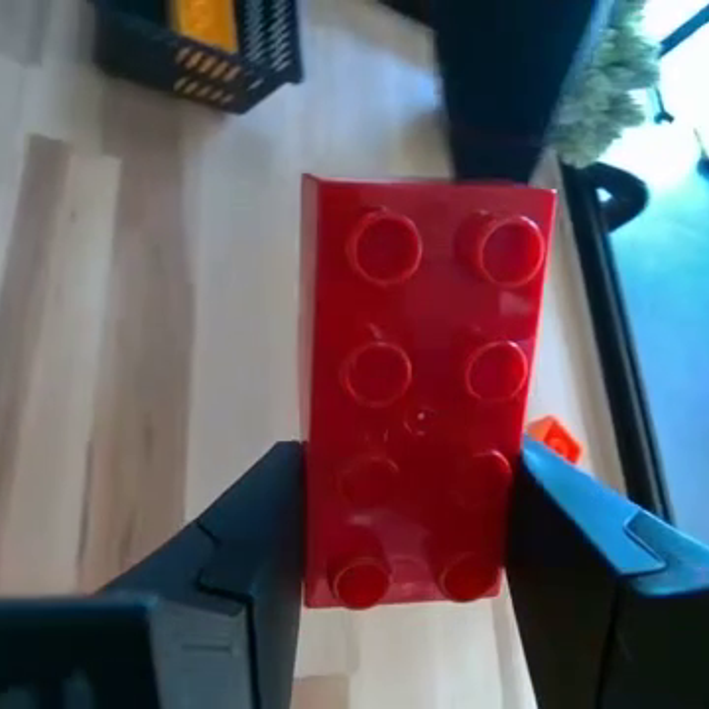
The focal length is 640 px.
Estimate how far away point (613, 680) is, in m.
0.063
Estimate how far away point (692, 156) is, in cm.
283.6
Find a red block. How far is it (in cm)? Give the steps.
Pixel: (422, 249)
Edges: (302, 390), (524, 400)
Span in the image = √((524 − 302)² + (400 − 390)²) = 222 px
Actual span ≈ 2.9 cm
Distance from the camera = focal length × actual span ÷ span in the image = 640 × 2.9 ÷ 222 = 8.4 cm
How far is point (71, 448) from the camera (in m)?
0.270
